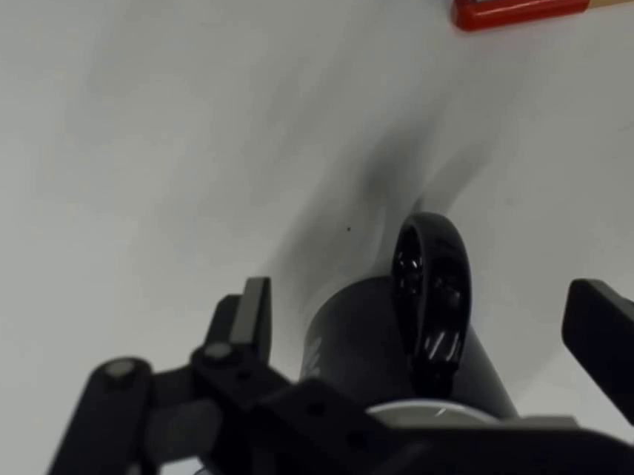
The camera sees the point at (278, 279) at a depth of 25.1 centimeters.
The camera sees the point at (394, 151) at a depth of 23.1 centimeters.
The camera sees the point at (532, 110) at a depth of 22.3 centimeters.
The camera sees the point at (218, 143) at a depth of 23.5 centimeters.
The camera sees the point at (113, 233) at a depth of 25.0 centimeters.
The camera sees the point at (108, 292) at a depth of 25.8 centimeters.
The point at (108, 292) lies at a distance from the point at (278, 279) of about 8.2 centimeters.
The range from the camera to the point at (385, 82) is 22.4 centimeters.
